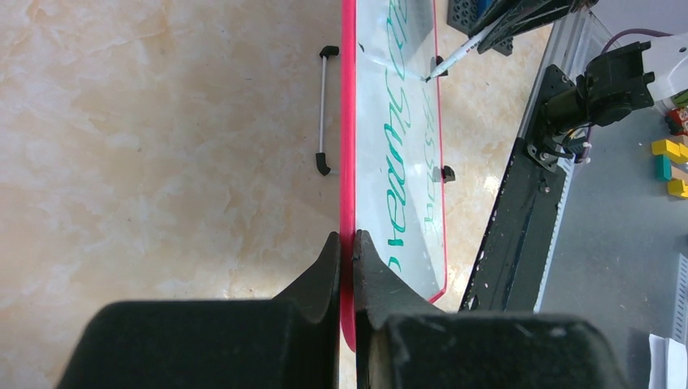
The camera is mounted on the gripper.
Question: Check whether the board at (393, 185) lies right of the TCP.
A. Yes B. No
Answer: A.

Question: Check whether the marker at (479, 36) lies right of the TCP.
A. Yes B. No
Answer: A.

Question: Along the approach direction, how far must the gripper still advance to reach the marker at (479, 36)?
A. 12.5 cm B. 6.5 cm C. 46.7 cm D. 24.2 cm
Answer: D.

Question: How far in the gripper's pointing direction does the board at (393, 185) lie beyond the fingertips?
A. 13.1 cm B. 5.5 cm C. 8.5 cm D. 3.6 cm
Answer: B.

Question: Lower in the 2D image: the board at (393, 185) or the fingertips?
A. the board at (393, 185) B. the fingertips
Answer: B.

